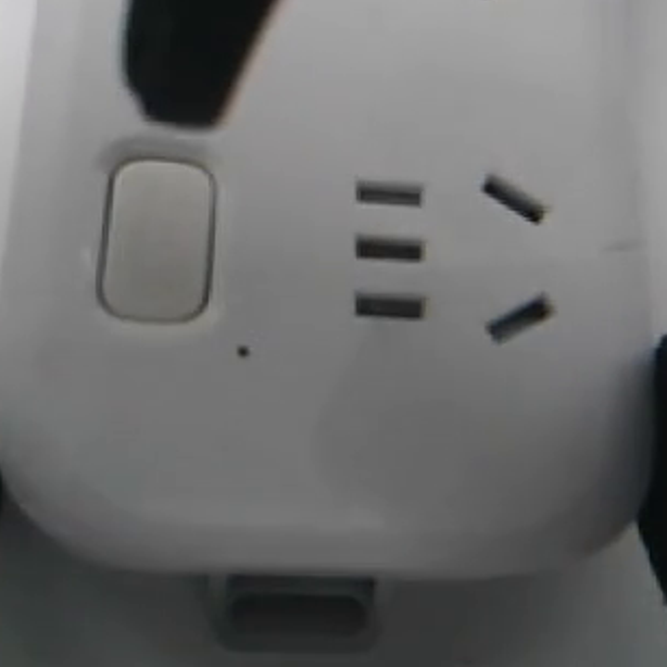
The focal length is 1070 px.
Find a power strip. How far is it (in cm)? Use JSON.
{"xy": [346, 344], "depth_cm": 11.2}
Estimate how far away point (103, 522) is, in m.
0.103
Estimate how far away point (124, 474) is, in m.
0.104
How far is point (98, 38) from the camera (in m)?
0.120
